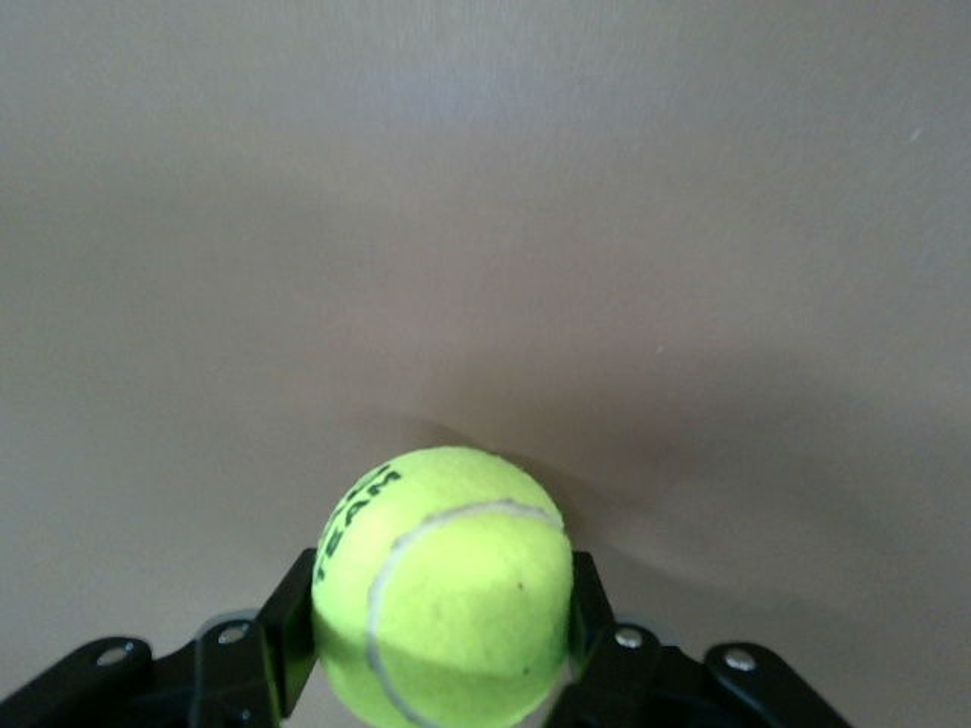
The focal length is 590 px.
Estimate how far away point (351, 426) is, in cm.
17.2
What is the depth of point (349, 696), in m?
0.12
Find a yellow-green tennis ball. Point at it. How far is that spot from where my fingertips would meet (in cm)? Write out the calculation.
Where the fingertips would meet: at (450, 580), depth ≈ 16.4 cm
Yellow-green tennis ball: at (443, 575), depth ≈ 11.8 cm
Ahead = object depth - fingertip depth = 11.8 - 16.4 = -4.6 cm
Right of the fingertips ≈ 0.2 cm
Down from the fingertips ≈ -1.7 cm
Straight-line distance = √(ahead² + right² + down²) = √((-4.6)² + 0.2² + (-1.7)²) = 4.9 cm
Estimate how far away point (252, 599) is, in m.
0.19
